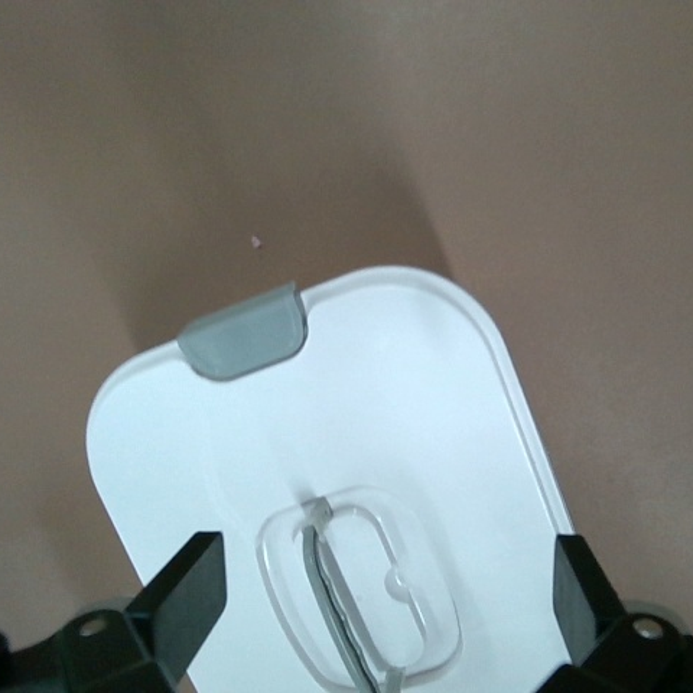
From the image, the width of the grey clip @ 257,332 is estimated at 1.3 inches.
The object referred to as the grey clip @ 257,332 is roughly 2.5 inches long.
